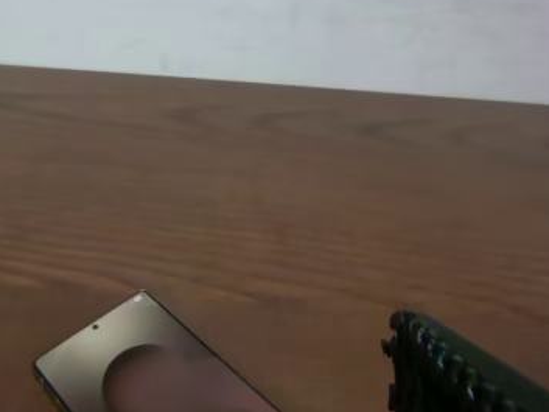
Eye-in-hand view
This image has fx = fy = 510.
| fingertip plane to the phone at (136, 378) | 11.1 centimeters |
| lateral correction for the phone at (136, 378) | Left |
